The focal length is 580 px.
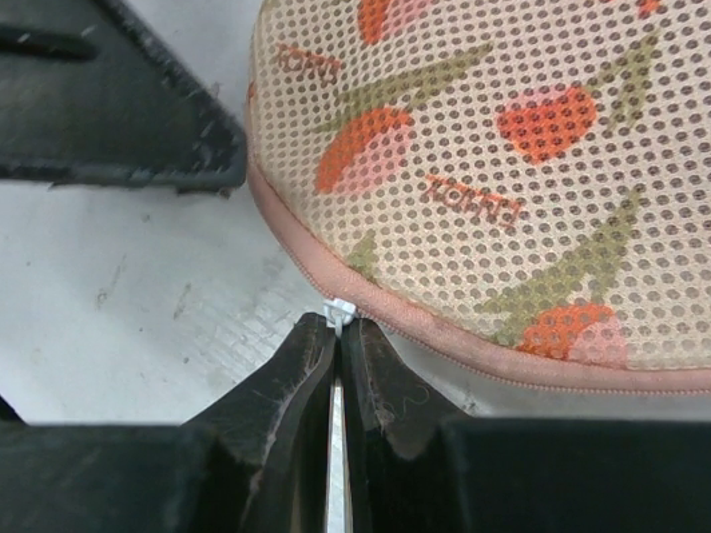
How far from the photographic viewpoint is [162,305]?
21.5 centimetres

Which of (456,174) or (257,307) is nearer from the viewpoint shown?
(456,174)

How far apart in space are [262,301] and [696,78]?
0.464 ft

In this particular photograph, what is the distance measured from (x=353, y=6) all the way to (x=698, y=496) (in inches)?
5.90

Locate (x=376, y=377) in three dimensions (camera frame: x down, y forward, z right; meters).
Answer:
(0.019, 0.099, 0.003)

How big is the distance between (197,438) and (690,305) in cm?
11.1

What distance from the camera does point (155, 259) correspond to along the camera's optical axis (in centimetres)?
21.9

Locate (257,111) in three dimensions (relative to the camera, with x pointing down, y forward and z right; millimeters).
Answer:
(-43, 160, -27)

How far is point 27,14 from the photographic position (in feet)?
0.32

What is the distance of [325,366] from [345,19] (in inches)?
3.81

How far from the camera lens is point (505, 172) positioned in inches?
5.29

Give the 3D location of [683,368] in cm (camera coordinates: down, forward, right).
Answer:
(2.1, 11.8, 6.7)

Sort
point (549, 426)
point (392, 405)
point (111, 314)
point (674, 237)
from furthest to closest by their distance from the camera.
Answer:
point (111, 314) → point (674, 237) → point (392, 405) → point (549, 426)

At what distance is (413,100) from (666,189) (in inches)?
2.39

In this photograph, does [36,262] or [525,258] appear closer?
[525,258]

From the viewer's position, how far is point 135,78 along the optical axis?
0.11m

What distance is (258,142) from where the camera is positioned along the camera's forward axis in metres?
0.16

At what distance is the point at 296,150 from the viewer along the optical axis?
15.2 centimetres

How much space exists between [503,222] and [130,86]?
83 mm

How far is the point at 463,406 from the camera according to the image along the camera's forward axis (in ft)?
0.57

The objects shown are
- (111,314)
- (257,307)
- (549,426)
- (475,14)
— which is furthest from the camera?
(111,314)

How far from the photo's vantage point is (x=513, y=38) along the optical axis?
0.457 feet

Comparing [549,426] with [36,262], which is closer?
[549,426]
